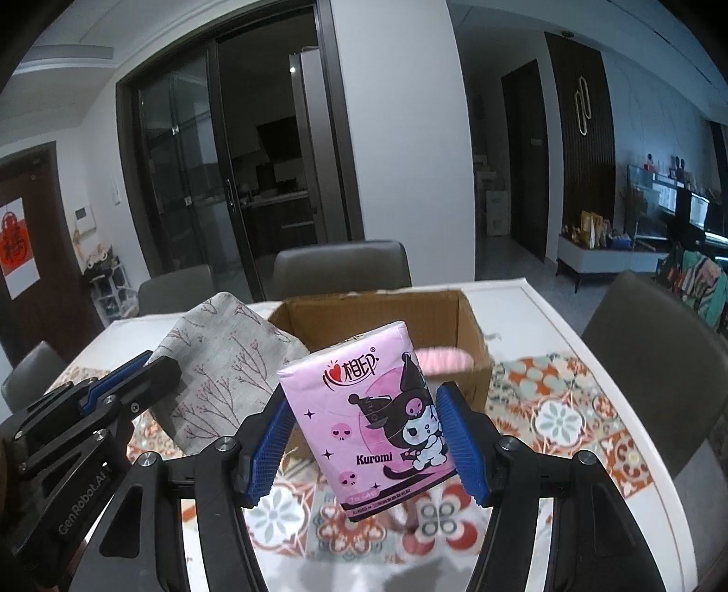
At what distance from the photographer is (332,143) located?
4.388 feet

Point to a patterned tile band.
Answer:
(570, 410)

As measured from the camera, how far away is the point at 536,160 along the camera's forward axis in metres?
2.257

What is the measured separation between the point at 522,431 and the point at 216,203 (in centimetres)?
181.9

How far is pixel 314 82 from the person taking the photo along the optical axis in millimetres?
1229

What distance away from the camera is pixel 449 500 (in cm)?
23.5

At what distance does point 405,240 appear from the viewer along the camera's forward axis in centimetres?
145.7

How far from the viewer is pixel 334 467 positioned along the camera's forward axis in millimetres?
87

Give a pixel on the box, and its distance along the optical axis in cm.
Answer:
(468, 318), 28.4 cm

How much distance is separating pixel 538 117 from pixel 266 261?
11.252ft

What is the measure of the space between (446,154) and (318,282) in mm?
974

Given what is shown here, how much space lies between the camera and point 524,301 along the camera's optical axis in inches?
22.31

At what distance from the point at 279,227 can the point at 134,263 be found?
1.963m

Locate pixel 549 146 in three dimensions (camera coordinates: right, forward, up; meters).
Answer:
(1.668, 1.934, 1.394)

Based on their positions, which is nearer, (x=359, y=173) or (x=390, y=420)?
(x=390, y=420)

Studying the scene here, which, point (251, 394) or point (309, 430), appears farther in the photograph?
point (251, 394)

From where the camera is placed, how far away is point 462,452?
78 mm

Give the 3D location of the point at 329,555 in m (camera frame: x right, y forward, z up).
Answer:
(-0.036, 0.193, -0.254)

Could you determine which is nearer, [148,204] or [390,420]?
[390,420]

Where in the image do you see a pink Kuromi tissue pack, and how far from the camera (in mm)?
[367,410], 92 mm
